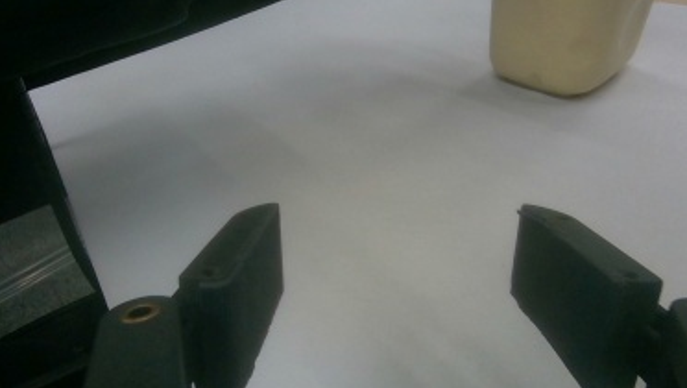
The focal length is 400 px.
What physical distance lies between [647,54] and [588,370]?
0.331 metres

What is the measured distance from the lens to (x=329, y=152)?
272 mm

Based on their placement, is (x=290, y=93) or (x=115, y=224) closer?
(x=115, y=224)

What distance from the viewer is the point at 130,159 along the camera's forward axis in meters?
0.306

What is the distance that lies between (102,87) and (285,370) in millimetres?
382

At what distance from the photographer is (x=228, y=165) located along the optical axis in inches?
11.04

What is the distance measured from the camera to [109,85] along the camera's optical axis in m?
0.421

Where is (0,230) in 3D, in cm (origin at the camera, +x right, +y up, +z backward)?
(-115.8, -12.3, -140.1)

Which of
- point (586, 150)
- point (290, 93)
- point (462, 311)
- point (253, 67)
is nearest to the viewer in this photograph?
point (462, 311)

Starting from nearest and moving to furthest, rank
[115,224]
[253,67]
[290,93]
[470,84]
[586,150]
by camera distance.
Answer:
[586,150] < [115,224] < [470,84] < [290,93] < [253,67]

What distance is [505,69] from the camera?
0.964ft

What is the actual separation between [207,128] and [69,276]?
3.805 ft

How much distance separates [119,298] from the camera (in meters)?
0.207

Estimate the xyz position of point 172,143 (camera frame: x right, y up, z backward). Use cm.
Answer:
(-13.1, 3.9, -31.5)

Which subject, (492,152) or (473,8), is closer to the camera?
(492,152)

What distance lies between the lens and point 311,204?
23.7 centimetres

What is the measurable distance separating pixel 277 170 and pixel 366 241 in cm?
8.9

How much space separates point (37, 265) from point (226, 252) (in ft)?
4.947

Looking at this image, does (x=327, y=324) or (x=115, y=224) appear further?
(x=115, y=224)

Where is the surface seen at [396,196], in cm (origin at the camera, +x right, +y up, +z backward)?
(3.0, -0.2, -23.0)

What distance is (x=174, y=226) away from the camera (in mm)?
242

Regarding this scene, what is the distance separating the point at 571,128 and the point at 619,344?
0.717ft

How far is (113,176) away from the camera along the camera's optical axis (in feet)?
0.965
